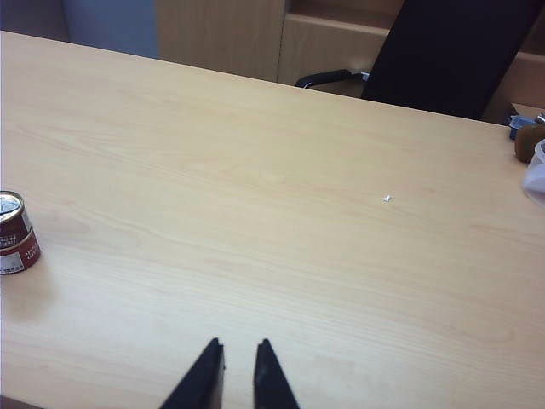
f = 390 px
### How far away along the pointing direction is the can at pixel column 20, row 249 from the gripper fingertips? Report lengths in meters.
The can at pixel column 20, row 249 lies ahead of the gripper tips, along the gripper axis, by 0.25 m.

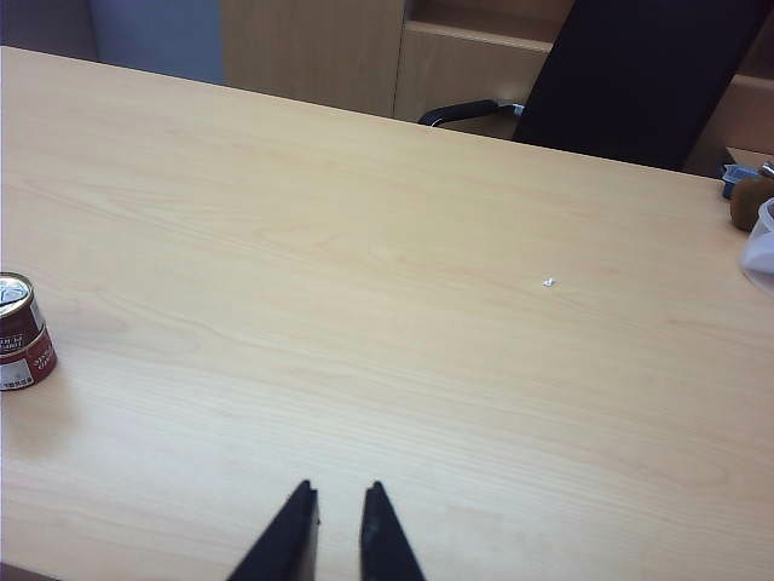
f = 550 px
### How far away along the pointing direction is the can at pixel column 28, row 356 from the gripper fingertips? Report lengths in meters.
The can at pixel column 28, row 356 lies ahead of the gripper tips, along the gripper axis, by 0.25 m.

